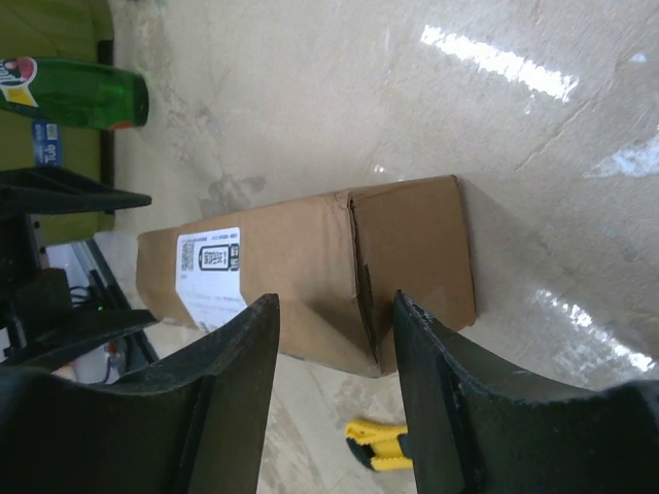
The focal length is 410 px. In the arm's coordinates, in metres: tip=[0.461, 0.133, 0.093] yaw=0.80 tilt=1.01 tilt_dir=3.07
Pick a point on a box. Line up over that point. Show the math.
Box: pixel (335, 252)
Going straight down, the gripper lands at: (333, 301)
Gap right in the image ≈ 0.005 m
Gap up in the image ≈ 0.020 m
Image right, in the arm's axes = (cos(yaw), sin(yaw)) = (cos(0.80), sin(0.80)) = (0.697, 0.717)
Image up, in the arm's axes = (-sin(yaw), cos(yaw)) = (-0.717, 0.697)
Move = gap right * image right + gap up * image up = 0.005 * (0.697, 0.717) + 0.020 * (-0.717, 0.697) = (-0.011, 0.018) m
Goal = tip + move = (0.461, 0.133) + (-0.011, 0.018) = (0.450, 0.151) m
Distance to move = sqrt((-0.011)^2 + 0.018^2) = 0.021 m
Lined up before moving (within 0.02 m)? 0.021 >= 0.02, so no
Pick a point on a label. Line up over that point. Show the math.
Label: pixel (16, 71)
Going straight down, the gripper lands at: (333, 301)
Gap right in the image ≈ -0.373 m
Gap up in the image ≈ 0.143 m
Image right, in the arm's axes = (cos(yaw), sin(yaw)) = (cos(0.80), sin(0.80)) = (0.697, 0.717)
Image up, in the arm's axes = (-sin(yaw), cos(yaw)) = (-0.717, 0.697)
Move = gap right * image right + gap up * image up = -0.373 * (0.697, 0.717) + 0.143 * (-0.717, 0.697) = (-0.363, -0.168) m
Goal = tip + move = (0.461, 0.133) + (-0.363, -0.168) = (0.098, -0.035) m
Distance to move = sqrt((-0.363)^2 + (-0.168)^2) = 0.400 m
Lined up before moving (within 0.02 m)? 0.400 >= 0.02, so no
